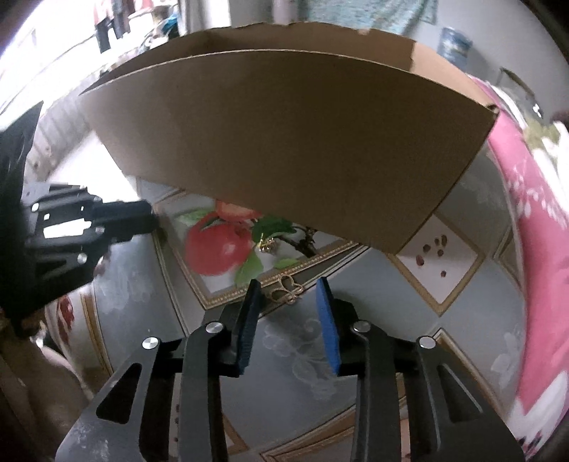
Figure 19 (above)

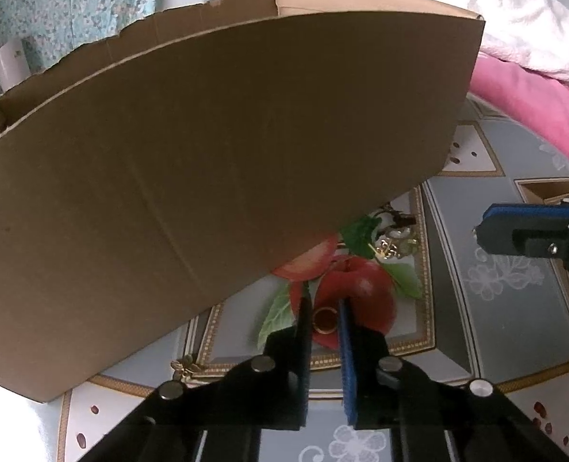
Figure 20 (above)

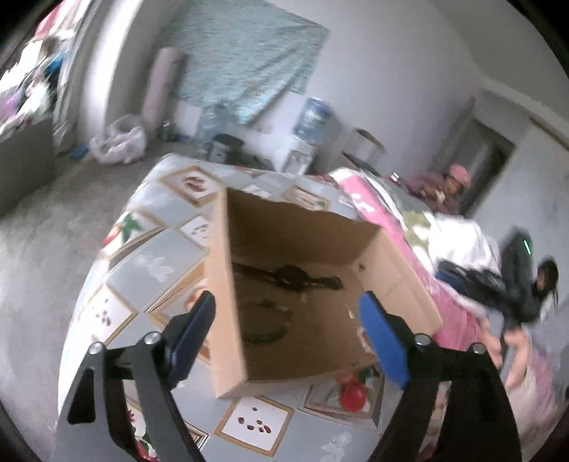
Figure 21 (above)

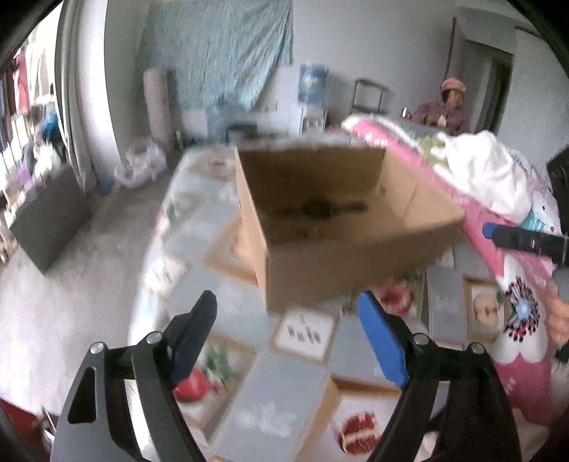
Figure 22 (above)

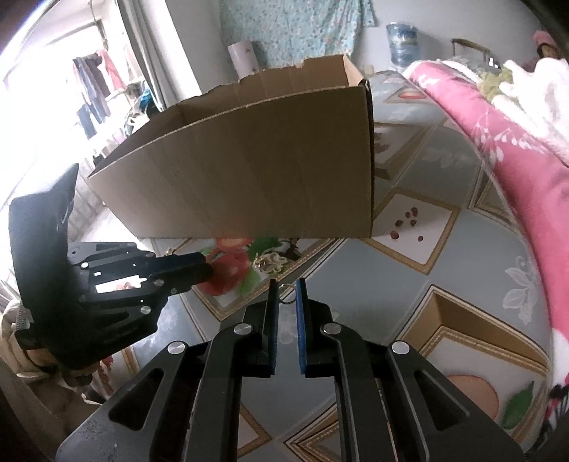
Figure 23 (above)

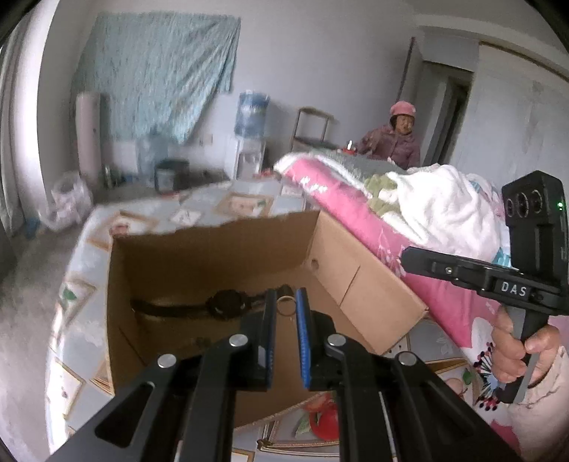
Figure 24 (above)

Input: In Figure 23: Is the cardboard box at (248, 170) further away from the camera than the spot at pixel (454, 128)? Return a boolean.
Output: false
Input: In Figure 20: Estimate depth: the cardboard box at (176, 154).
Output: I'd estimate 0.072 m.
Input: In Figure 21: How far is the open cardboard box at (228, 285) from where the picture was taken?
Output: 0.162 m, roughly.
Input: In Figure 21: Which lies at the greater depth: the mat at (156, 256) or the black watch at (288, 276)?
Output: The black watch is farther.
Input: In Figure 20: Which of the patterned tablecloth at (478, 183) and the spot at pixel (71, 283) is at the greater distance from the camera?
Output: Probably the patterned tablecloth at (478, 183).
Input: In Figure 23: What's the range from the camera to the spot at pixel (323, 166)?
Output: Depth: 0.118 m.
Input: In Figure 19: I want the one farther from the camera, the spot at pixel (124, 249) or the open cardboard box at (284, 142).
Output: The spot at pixel (124, 249), by depth.
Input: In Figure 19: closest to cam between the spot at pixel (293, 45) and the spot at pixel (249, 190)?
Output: Going with the spot at pixel (249, 190).
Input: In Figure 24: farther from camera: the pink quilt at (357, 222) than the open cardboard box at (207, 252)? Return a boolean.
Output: true
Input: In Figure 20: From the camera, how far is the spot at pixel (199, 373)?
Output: Estimated at 0.115 m.
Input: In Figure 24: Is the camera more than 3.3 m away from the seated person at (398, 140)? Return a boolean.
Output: false
